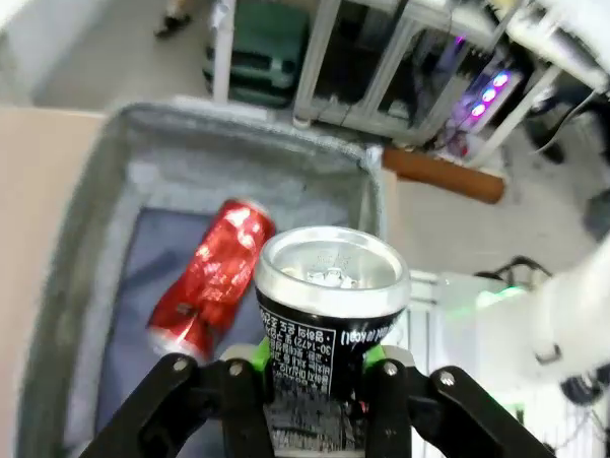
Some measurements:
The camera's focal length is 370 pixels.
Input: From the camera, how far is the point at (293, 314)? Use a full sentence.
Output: The camera sees the point at (293, 314) at a depth of 0.097 m.
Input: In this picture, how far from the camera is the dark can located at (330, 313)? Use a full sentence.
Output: Along the camera's viewing axis, the dark can located at (330, 313) is 0.093 m out.
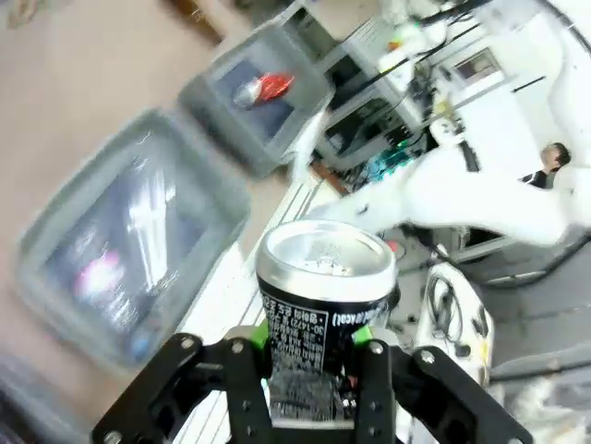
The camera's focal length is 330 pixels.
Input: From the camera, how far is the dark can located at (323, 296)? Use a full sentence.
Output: The camera sees the dark can located at (323, 296) at a depth of 0.097 m.
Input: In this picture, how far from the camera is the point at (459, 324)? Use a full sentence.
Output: Along the camera's viewing axis, the point at (459, 324) is 1.046 m out.
